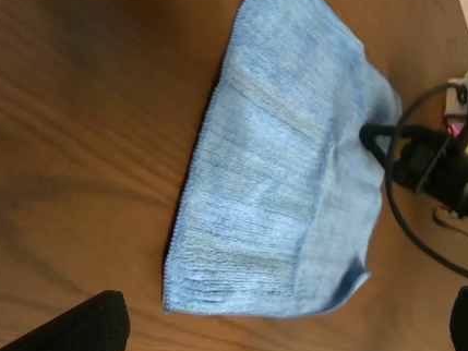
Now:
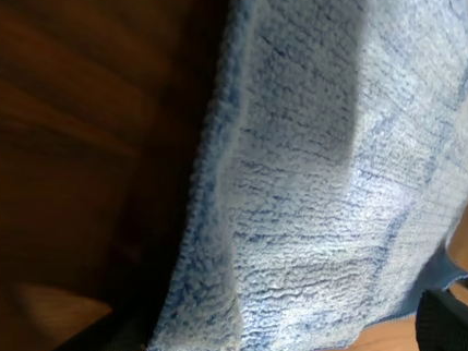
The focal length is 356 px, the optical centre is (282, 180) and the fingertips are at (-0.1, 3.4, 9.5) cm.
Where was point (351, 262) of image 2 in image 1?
[273, 259]
